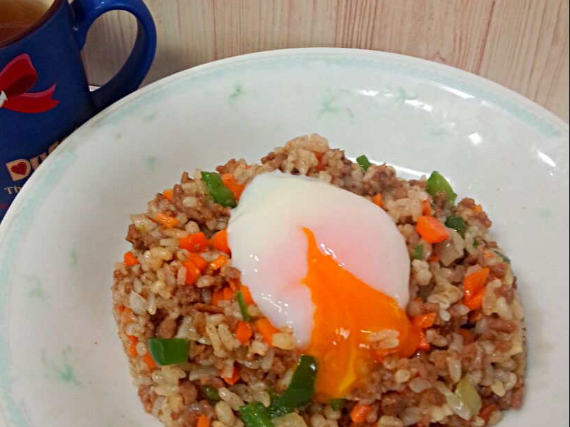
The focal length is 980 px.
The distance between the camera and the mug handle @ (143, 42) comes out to 0.437m.
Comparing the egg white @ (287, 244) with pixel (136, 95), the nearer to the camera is the egg white @ (287, 244).
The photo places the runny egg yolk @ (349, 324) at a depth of 0.345m.
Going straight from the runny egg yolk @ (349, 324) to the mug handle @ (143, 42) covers 0.168m.
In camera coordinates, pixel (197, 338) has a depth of 0.364m.
